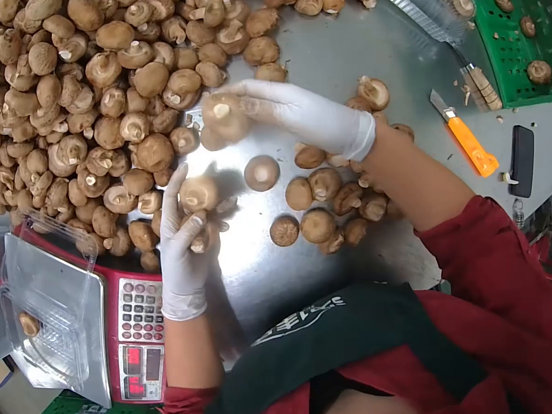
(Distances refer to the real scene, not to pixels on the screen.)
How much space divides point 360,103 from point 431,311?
280mm

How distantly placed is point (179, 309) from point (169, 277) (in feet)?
0.147

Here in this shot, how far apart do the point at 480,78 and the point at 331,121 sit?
36.4 cm

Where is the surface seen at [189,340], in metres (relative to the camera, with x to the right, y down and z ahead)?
(-0.107, 0.174, 0.327)

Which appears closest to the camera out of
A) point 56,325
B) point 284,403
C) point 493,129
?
point 284,403

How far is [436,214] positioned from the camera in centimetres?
27.1

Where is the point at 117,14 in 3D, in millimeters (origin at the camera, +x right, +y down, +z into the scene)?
(-203, -252, 266)

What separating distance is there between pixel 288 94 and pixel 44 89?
28.6 centimetres

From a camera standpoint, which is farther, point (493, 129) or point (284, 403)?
point (493, 129)

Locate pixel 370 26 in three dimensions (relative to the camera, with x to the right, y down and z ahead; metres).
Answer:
(0.159, -0.282, 0.369)

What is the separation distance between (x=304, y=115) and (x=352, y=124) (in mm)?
47

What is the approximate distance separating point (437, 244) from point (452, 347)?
140mm

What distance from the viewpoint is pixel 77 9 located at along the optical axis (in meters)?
0.205

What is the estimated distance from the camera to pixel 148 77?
297 mm

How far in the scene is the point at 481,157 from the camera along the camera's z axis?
39.2 cm

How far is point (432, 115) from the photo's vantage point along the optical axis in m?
0.395

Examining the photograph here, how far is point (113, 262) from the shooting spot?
1.327 ft

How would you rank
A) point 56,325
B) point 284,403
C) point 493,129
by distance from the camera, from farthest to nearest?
point 493,129 > point 56,325 > point 284,403

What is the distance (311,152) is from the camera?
0.361 m

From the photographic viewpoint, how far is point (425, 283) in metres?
0.434

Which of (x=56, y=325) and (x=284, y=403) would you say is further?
(x=56, y=325)

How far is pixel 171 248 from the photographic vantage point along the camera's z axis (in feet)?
1.011
